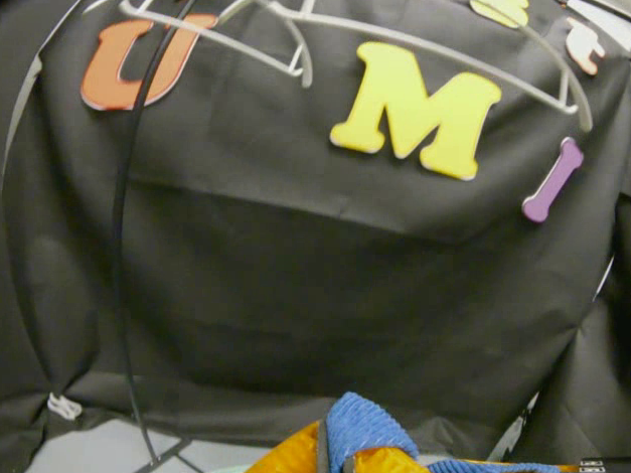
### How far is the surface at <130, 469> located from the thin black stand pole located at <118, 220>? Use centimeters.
Roughly 77.8 centimeters in a straight line.

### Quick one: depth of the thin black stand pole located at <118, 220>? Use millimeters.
Looks like 477 millimeters.

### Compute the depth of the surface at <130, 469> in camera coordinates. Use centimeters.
Around 55.7 centimeters.

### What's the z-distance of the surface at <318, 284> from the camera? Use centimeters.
71.5 centimeters or so.

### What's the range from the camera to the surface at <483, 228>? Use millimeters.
Its depth is about 697 millimeters.

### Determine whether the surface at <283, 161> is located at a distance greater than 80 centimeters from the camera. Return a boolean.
False

